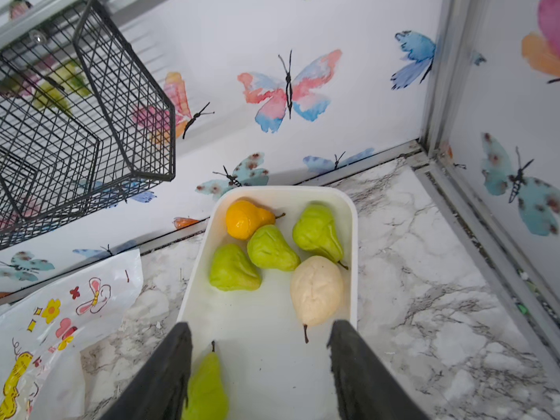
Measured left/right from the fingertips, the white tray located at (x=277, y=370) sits 3.1 centimeters right.
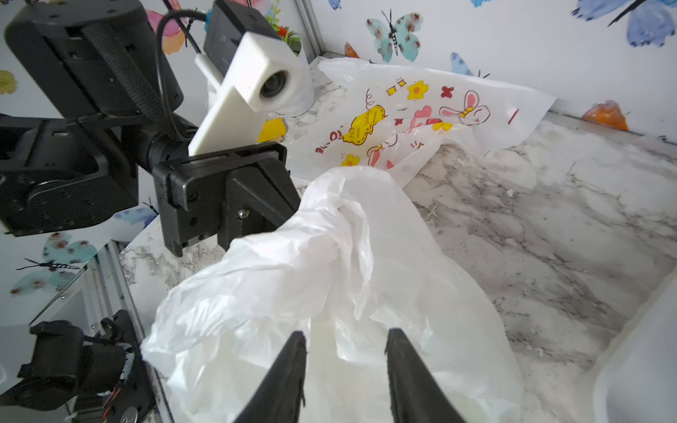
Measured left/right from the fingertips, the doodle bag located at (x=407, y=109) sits 11.2 centimeters right.
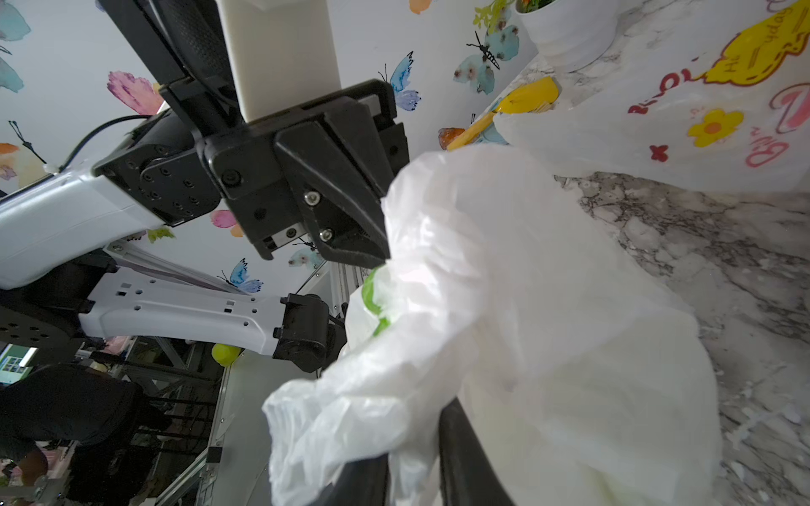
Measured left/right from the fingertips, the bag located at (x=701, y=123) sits 25.4 centimeters right.
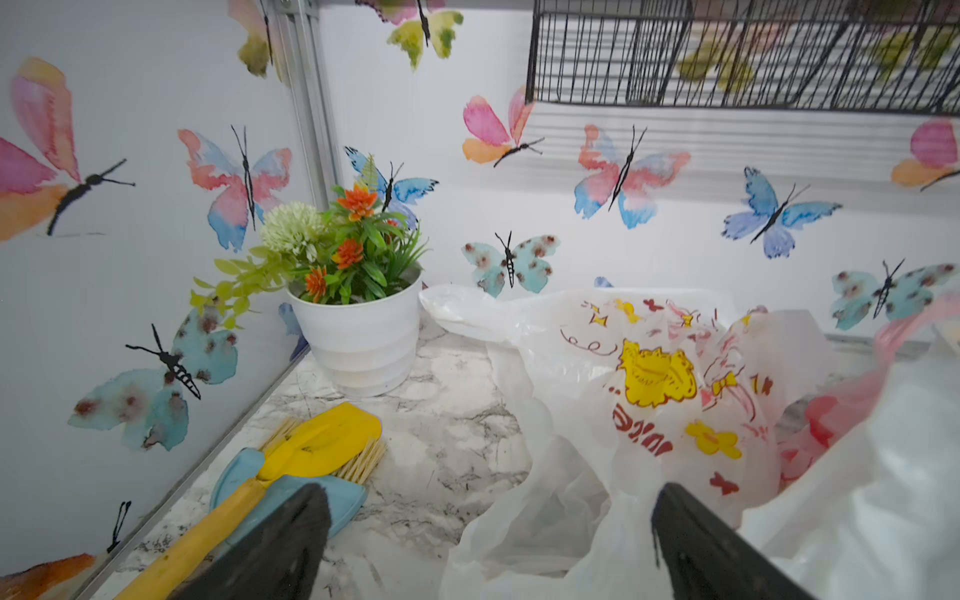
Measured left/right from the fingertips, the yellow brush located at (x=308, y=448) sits 14.7 centimeters left.
